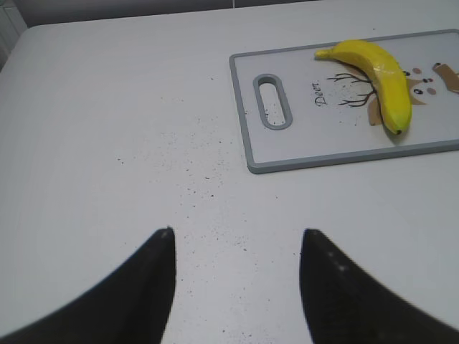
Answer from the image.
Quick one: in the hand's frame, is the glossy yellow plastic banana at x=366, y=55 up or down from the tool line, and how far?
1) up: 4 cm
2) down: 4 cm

1

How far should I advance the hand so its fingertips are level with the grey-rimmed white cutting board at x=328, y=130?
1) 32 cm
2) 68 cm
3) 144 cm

1

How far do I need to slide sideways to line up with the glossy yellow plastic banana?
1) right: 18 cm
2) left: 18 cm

1

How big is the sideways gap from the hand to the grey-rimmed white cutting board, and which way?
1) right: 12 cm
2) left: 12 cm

1

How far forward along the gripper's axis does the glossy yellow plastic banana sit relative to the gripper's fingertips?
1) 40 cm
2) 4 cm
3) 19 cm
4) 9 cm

1

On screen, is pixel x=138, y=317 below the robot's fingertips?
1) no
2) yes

2

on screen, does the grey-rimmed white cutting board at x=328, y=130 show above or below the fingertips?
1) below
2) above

2

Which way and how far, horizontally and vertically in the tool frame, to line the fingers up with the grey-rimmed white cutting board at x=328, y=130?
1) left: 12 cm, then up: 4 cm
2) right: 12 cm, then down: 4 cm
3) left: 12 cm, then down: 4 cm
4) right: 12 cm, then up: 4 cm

2

